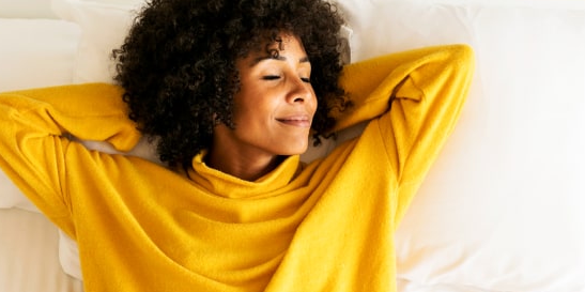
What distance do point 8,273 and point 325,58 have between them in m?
0.71

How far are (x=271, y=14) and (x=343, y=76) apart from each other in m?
0.18

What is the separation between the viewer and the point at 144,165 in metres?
1.26

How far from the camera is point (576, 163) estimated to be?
1202mm

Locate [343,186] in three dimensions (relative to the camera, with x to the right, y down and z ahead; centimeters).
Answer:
(9, 7, 116)

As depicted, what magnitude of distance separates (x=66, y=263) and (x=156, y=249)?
0.24 meters

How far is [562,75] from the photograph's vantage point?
1.21m

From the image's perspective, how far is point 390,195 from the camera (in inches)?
45.1

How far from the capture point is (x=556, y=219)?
1.19 m

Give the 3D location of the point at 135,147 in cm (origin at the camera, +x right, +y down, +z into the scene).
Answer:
(-31, 0, 132)

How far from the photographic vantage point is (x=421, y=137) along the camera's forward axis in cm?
116

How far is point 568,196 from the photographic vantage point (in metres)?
1.19

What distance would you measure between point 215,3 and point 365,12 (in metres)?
0.30

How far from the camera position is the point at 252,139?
118 centimetres

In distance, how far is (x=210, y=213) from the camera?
46.3 inches

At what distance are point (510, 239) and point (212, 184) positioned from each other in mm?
520

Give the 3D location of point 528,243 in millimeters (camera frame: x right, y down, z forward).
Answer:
(401, 165, 1188)

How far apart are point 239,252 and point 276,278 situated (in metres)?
0.09
